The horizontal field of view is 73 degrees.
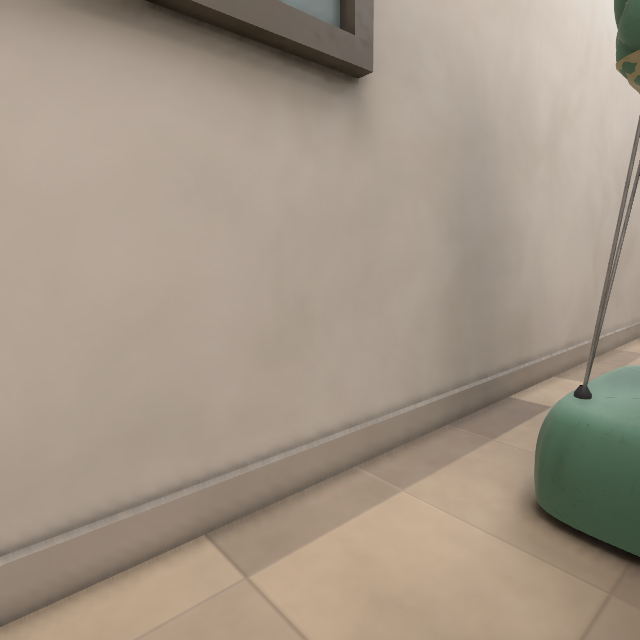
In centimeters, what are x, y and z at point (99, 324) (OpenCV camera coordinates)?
(-30.3, 0.6, 59.5)

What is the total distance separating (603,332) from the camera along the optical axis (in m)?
2.006

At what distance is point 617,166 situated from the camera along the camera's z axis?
1902mm

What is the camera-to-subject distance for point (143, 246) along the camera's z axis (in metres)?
0.623

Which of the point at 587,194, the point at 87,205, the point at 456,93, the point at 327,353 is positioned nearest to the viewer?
the point at 87,205

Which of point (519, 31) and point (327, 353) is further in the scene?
point (519, 31)

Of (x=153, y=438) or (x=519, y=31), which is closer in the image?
(x=153, y=438)

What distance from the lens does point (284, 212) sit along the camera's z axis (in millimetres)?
777

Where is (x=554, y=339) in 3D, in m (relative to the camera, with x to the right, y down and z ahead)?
(0.887, 0.074, 1.638)

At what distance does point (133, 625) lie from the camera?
21.18 inches

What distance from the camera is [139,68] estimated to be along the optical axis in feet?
1.955

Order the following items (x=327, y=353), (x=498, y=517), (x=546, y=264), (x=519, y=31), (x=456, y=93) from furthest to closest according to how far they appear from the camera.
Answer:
(x=546, y=264) → (x=519, y=31) → (x=456, y=93) → (x=327, y=353) → (x=498, y=517)

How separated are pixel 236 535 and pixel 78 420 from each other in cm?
31.3

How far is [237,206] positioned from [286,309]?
20.3 cm

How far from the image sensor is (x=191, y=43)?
639mm

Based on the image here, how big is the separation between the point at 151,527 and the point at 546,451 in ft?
2.115

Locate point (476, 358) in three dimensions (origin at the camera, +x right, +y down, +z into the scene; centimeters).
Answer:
(46.0, 11.3, 127.2)

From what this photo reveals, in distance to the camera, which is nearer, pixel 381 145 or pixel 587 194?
pixel 381 145

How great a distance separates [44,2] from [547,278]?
1.548 metres

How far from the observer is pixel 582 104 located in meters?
1.588

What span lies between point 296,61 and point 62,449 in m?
0.720

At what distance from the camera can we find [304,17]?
0.715 metres

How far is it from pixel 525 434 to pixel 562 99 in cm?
114.7
